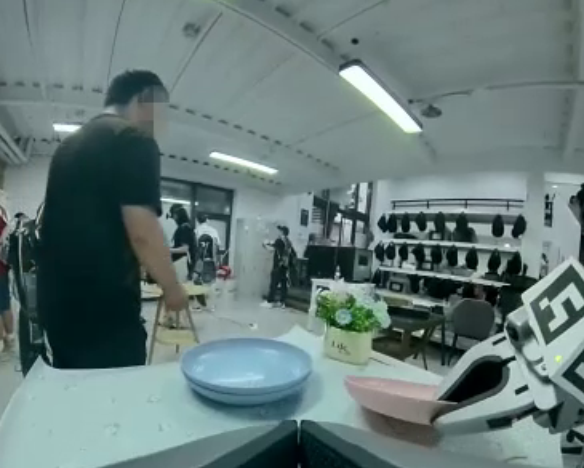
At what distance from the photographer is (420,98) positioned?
96.45 inches

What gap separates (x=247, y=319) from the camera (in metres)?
3.59

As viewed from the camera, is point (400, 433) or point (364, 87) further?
point (364, 87)

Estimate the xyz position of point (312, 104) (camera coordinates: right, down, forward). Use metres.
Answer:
(0.243, -1.591, 2.958)

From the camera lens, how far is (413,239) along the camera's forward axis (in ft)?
10.60

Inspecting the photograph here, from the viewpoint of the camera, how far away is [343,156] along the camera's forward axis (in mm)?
4267

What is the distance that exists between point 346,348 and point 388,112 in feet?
8.08

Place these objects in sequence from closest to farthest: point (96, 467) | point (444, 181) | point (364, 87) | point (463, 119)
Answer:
point (96, 467), point (364, 87), point (463, 119), point (444, 181)

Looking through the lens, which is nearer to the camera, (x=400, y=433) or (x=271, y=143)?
(x=400, y=433)

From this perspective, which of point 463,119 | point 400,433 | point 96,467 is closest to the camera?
point 96,467

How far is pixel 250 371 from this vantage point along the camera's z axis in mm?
433

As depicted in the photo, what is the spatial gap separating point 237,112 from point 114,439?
142.82 inches

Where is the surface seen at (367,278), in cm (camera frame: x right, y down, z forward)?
(108.8, 60.6, 336.5)

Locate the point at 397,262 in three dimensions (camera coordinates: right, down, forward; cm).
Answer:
(156.2, 36.6, 341.6)

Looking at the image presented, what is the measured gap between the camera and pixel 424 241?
10.087 ft

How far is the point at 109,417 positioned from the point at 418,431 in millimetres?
459

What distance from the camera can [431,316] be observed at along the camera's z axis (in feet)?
5.84

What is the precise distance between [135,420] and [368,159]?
4.55m

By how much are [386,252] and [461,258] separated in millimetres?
1088

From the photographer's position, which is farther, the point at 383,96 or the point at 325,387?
the point at 383,96

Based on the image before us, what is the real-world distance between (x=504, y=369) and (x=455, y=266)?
125.94 inches

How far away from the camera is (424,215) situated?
3.12m

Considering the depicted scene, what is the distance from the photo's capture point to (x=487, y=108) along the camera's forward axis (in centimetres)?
223.2
